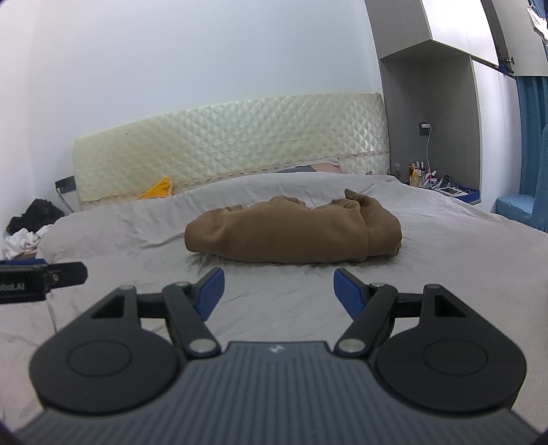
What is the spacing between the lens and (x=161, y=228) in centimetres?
84.4

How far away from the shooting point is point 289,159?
139.7cm

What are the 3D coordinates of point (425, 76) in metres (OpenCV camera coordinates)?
(1.069, -1.052, 1.433)

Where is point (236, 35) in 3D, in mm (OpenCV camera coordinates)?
(-253, -1048, 1158)

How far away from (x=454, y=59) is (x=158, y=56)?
1.86 metres

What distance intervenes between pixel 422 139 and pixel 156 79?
1848 mm

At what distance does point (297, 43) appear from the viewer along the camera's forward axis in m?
1.27

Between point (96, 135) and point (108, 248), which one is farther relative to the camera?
point (96, 135)

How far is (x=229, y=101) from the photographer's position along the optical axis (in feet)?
4.18

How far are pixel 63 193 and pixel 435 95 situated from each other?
2546 millimetres

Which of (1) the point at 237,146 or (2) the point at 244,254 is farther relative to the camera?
(1) the point at 237,146

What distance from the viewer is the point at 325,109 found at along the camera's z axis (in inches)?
54.49

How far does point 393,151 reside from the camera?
160.3 cm

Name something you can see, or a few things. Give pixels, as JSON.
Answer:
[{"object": "charger cable", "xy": [428, 149]}]

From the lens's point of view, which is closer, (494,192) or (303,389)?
(303,389)

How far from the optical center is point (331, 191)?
3.547 ft

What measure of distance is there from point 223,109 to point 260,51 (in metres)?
0.42

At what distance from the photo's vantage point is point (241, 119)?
127.2cm
